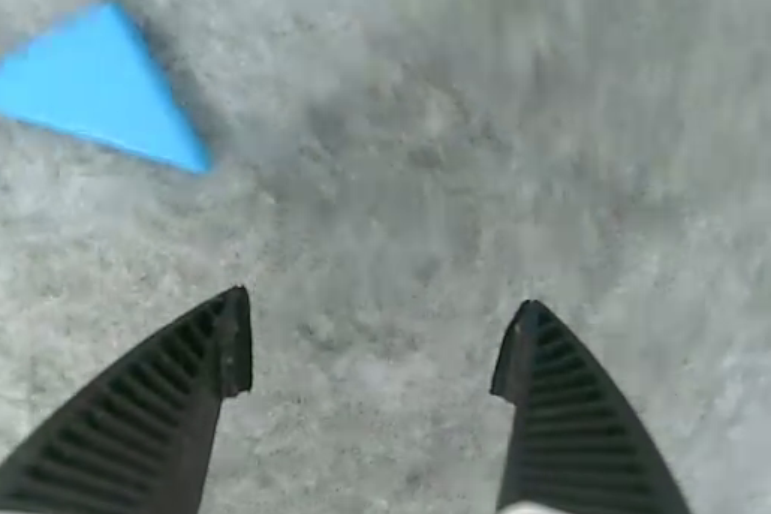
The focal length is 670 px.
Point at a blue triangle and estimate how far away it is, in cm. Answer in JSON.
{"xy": [92, 92], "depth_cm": 12.4}
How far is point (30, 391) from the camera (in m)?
0.15
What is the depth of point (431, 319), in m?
0.15
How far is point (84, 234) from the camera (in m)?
0.14
